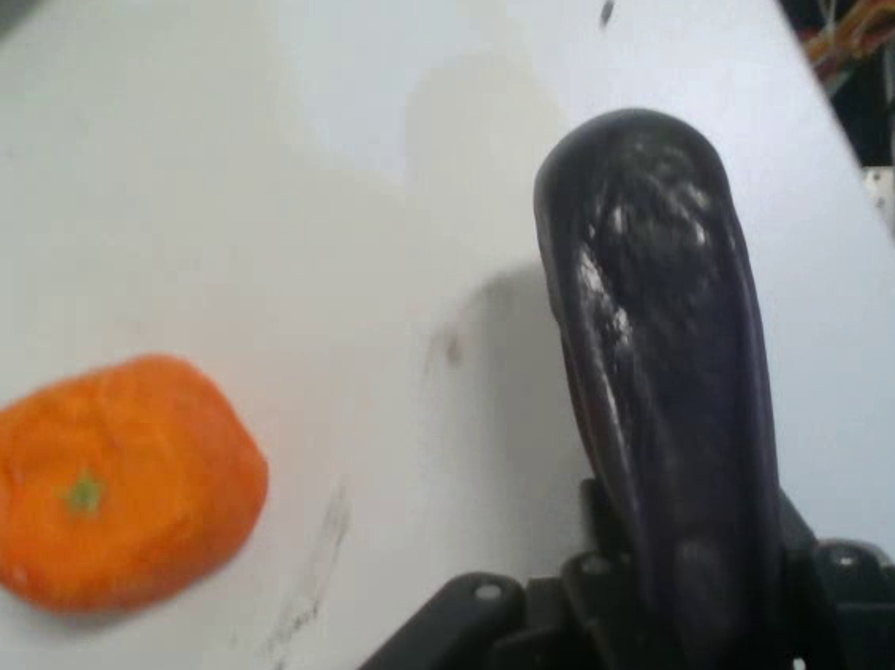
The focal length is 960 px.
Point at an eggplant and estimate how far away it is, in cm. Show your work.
Location: (666, 388)
Edges: (615, 111), (724, 656)
Size in the image = sqrt((724 - 615)**2 + (656 - 111)**2) = 556 px
Physical size ~ 9.3 cm
Depth = focal length * physical size / size in the image = 960 * 9.3 / 556 = 16.1 cm
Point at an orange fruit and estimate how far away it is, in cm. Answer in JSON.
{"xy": [124, 482], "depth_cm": 20.4}
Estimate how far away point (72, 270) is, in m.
0.25
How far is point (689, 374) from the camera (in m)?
0.16
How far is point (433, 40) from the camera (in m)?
0.26
